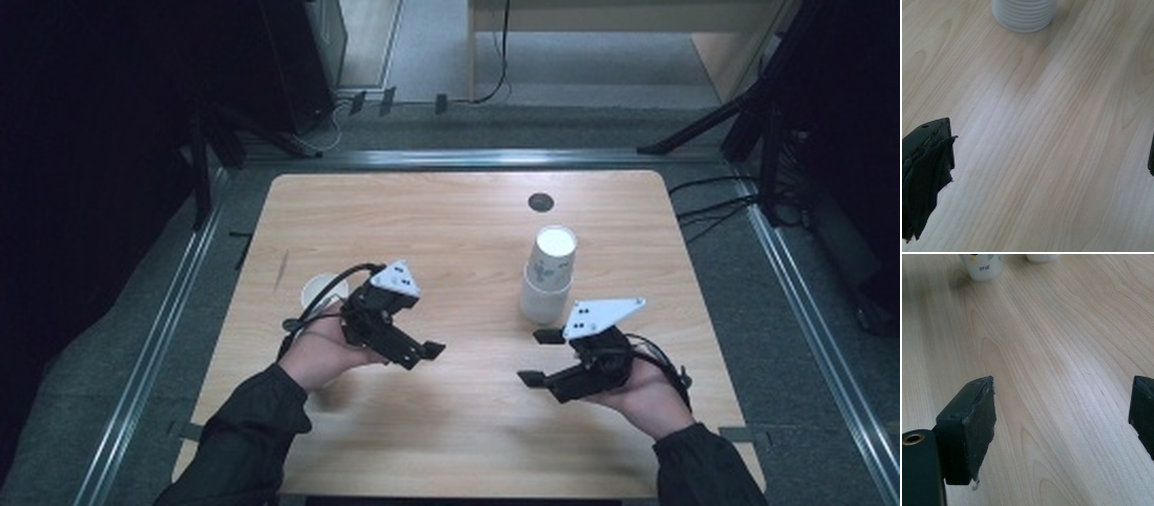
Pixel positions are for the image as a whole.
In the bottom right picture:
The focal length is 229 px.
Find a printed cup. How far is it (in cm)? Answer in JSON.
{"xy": [981, 265], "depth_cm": 32.1}
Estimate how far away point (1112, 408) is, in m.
0.20
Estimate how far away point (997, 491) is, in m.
0.18
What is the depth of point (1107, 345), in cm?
24.3
